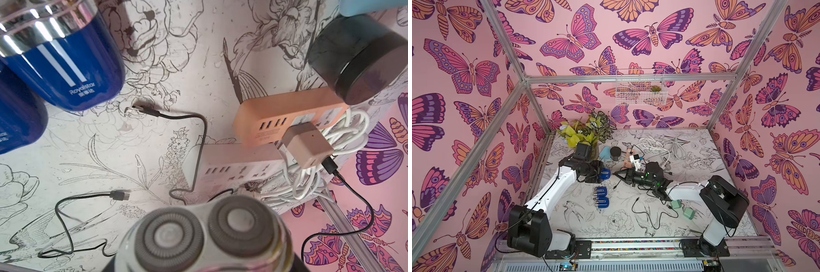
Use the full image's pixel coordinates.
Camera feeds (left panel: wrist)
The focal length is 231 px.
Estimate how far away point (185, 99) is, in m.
0.23
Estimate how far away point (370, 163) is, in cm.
61.8
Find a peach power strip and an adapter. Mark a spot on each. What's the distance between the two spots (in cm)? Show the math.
Peach power strip: at (287, 112), depth ≈ 26.9 cm
Adapter: at (308, 142), depth ≈ 27.4 cm
Difference in the image plane ≈ 4.3 cm
Depth difference = 27.4 - 26.9 = 0.5 cm
Distance = √(difference in the image plane² + depth difference²) = √(4.3² + 0.5²) = 4.3 cm
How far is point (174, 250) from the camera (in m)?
0.07
